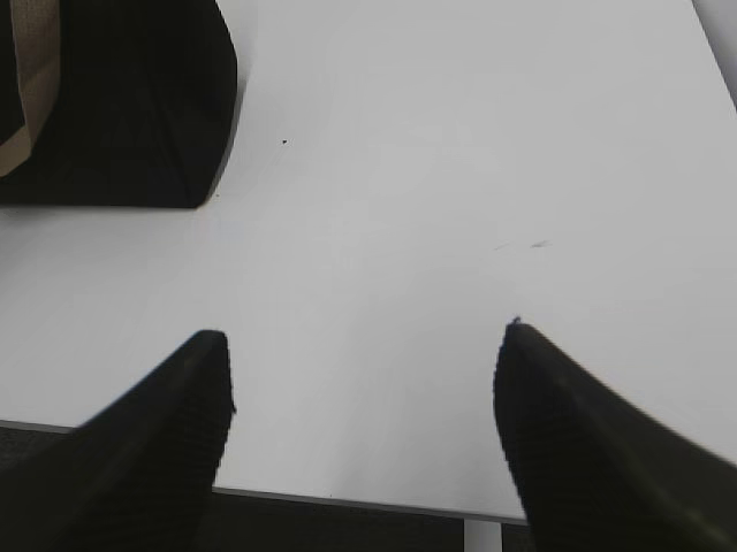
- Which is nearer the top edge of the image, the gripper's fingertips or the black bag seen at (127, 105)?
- The black bag seen at (127, 105).
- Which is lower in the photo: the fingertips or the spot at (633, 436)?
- The spot at (633, 436).
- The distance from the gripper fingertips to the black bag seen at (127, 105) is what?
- 312 millimetres.
